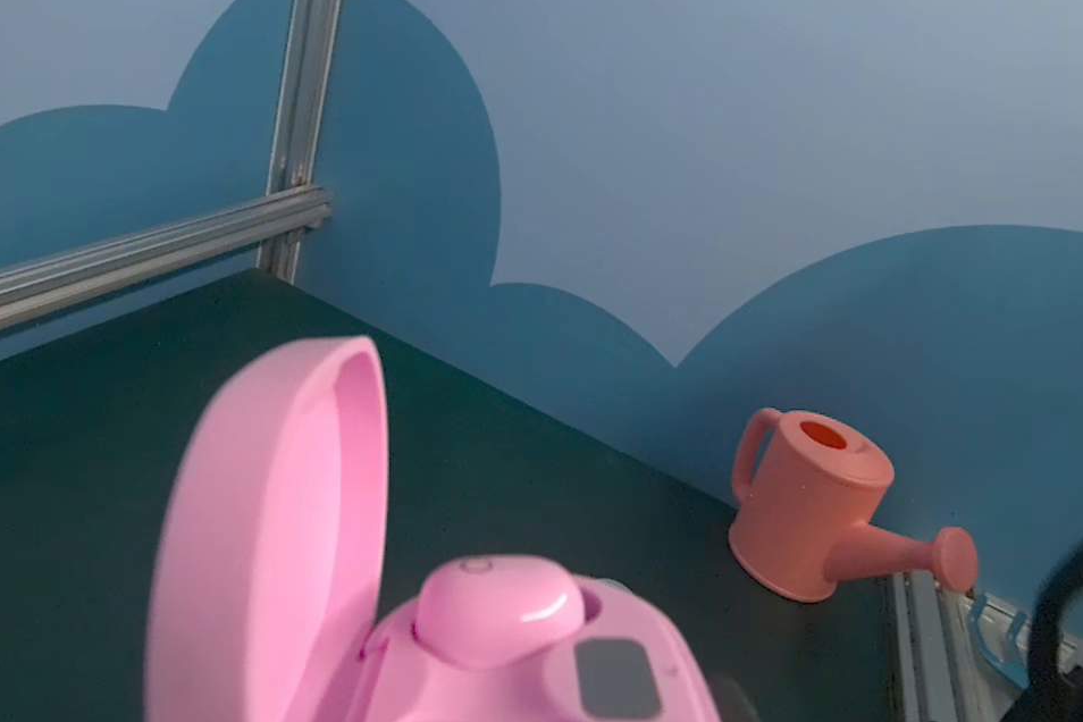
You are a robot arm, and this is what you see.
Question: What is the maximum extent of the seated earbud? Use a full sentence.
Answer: Lengthwise, the seated earbud comes in at around 0.8 in.

